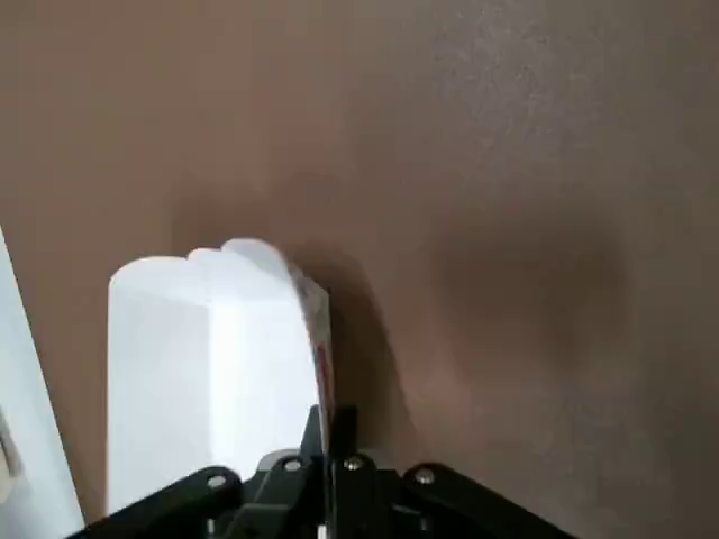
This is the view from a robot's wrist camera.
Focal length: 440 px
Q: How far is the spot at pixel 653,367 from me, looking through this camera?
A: Roughly 126 millimeters
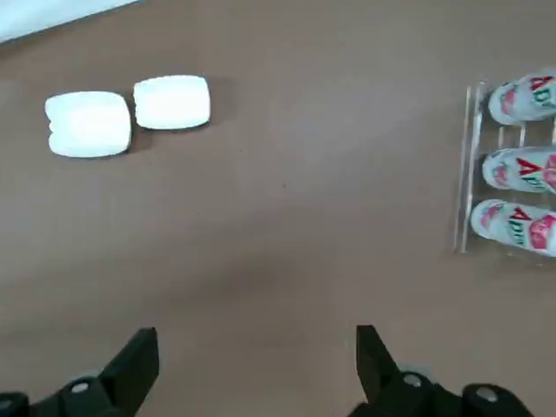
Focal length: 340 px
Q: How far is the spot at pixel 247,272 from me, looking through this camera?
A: Roughly 641 millimeters
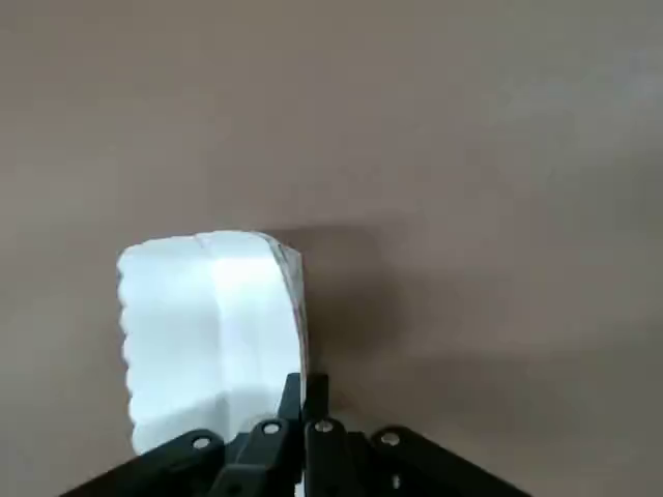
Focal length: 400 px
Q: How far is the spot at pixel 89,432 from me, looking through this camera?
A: Roughly 228 millimeters
